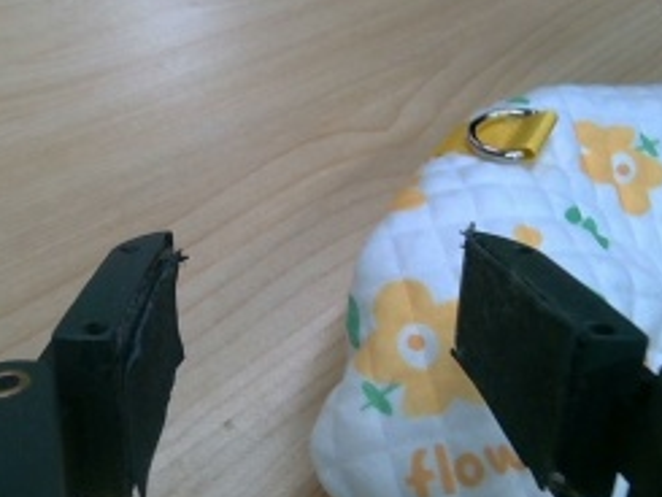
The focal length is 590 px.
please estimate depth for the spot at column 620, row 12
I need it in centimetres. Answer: 33.7 cm
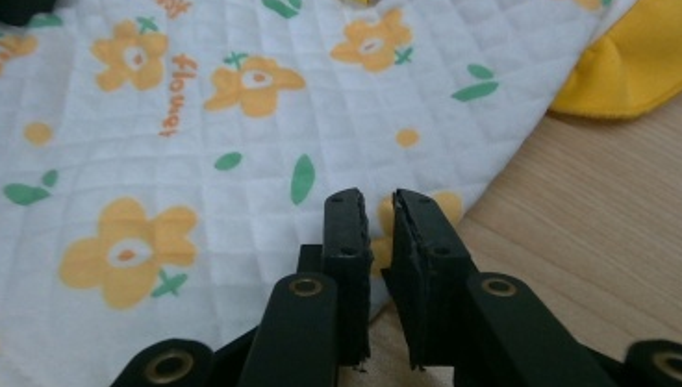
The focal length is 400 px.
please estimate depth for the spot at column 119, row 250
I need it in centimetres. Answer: 8.6 cm
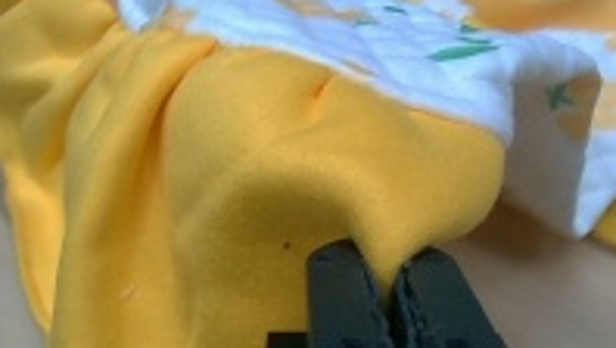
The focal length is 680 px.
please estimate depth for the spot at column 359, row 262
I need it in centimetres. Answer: 9.7 cm
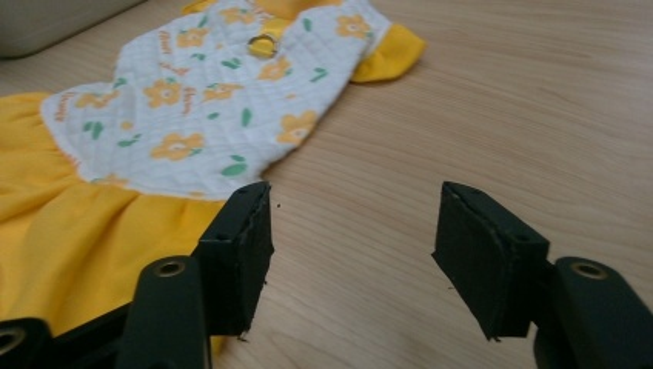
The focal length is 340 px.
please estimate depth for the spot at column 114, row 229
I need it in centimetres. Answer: 16.3 cm
